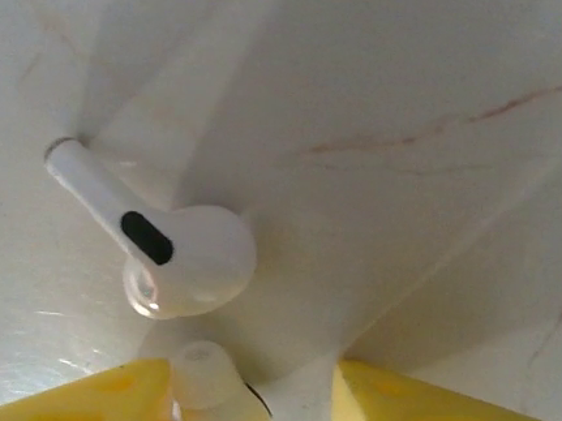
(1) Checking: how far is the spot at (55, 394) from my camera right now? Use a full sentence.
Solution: Seen from the camera, the spot at (55, 394) lies at a depth of 7.4 cm.
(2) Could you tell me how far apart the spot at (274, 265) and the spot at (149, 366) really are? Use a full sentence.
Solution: In the real scene, the spot at (274, 265) and the spot at (149, 366) are separated by 2.7 cm, point to point.
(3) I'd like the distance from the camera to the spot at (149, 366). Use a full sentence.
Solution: The camera sees the spot at (149, 366) at a depth of 8.4 cm.
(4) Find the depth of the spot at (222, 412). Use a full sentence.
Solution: The spot at (222, 412) appears at a camera distance of 8.6 cm.
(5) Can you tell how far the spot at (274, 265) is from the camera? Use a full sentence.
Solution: Looking through the camera, the spot at (274, 265) is about 8.0 cm away.
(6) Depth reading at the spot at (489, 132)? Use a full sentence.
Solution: Seen from the camera, the spot at (489, 132) lies at a depth of 6.3 cm.
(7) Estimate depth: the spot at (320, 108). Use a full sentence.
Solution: From the lens, the spot at (320, 108) is about 6.5 cm away.
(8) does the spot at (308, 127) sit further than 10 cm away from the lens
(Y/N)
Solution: N.
